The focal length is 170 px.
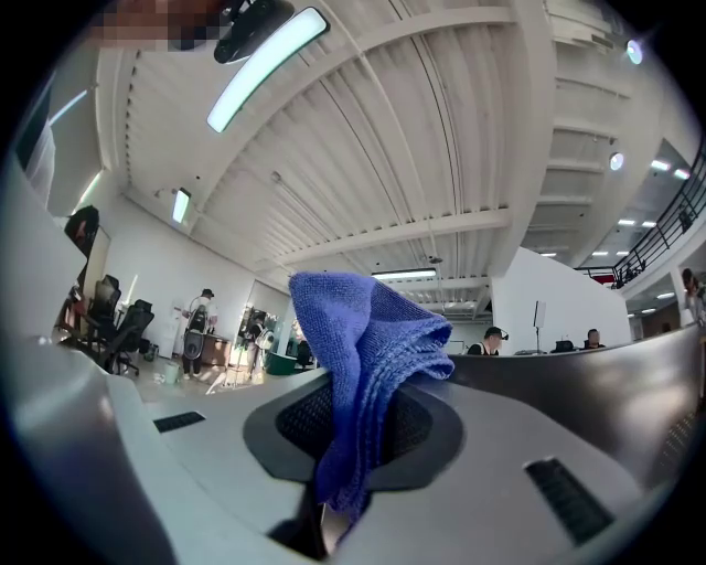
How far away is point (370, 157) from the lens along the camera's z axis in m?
1.458

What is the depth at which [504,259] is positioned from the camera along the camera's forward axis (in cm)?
212.6

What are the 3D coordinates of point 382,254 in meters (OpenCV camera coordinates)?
(0.470, -0.569, 3.099)

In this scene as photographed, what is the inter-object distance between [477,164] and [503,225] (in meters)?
0.858

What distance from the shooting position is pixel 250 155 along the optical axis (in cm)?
147.8

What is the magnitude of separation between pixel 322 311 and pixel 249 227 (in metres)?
3.649

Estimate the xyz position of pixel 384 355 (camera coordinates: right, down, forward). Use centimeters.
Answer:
(1.2, 3.2, 7.1)

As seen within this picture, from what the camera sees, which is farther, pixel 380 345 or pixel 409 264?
pixel 409 264

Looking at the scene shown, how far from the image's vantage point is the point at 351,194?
77.22 inches

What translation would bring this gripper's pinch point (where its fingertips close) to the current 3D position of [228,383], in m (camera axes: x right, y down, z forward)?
(-2.909, 2.195, 2.807)

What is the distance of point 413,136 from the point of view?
1.175 meters

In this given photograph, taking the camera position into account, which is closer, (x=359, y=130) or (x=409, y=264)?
(x=359, y=130)

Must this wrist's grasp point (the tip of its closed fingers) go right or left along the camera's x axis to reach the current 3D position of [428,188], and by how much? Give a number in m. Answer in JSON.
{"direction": "right", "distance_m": 0.817}

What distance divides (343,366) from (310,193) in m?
2.390

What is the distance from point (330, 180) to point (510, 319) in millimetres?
3536

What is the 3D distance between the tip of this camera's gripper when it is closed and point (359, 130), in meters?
1.834

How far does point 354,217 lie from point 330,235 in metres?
0.661

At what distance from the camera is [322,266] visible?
12.930 feet

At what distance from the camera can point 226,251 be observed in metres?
3.931

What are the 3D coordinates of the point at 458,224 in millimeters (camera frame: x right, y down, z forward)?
(1271, -756, 1855)

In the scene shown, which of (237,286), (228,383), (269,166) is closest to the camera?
(269,166)

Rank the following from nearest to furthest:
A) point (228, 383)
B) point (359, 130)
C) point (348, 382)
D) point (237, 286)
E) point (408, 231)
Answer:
point (348, 382)
point (359, 130)
point (408, 231)
point (228, 383)
point (237, 286)

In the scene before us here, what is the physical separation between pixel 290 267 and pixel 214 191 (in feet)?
8.094

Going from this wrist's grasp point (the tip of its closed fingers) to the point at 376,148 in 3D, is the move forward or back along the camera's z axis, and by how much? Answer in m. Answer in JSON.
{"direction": "forward", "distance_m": 1.249}

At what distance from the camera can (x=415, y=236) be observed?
222.3 cm

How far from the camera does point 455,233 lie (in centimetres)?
221.8

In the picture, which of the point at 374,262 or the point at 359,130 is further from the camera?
the point at 374,262
